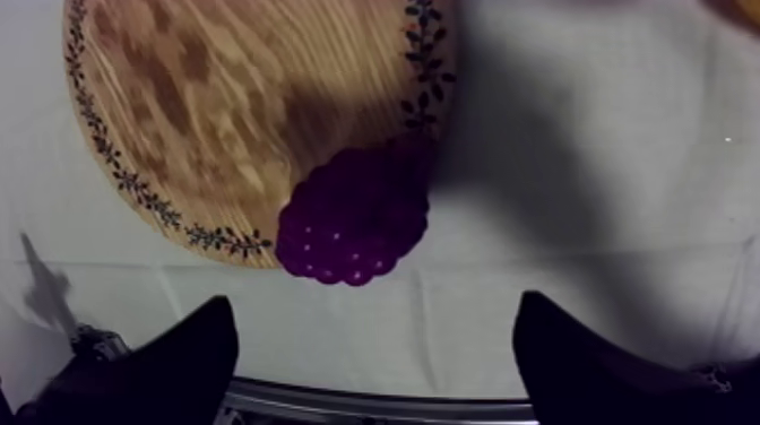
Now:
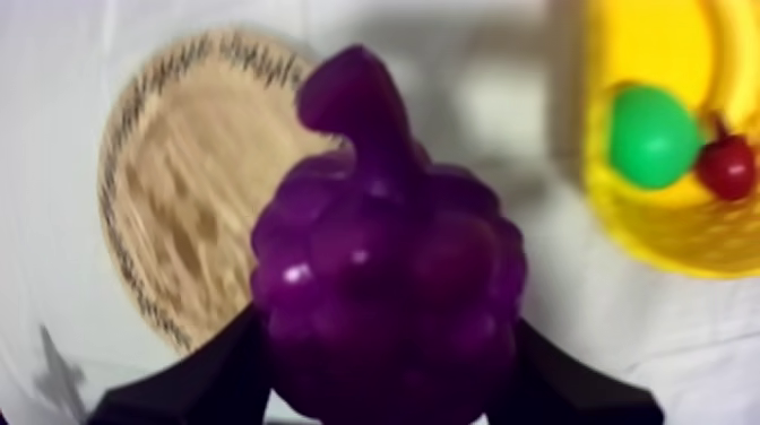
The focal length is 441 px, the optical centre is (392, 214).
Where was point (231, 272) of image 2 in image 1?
[227, 115]
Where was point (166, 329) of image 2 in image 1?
[150, 207]
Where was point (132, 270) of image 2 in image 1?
[107, 138]
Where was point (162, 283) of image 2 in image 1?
[141, 146]
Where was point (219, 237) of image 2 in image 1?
[211, 72]
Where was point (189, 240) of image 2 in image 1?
[173, 82]
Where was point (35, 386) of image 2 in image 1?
[25, 303]
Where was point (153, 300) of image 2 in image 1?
[132, 171]
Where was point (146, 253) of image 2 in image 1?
[121, 114]
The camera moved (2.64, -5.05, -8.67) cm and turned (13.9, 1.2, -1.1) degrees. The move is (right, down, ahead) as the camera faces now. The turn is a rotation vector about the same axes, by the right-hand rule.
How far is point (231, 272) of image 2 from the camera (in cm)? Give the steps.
In image 1: (227, 115)
Lens distortion: too large to triangulate
Depth ≈ 36.0 cm
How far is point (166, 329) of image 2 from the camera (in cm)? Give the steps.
In image 1: (150, 207)
Lens distortion: too large to triangulate
Depth ≈ 38.9 cm
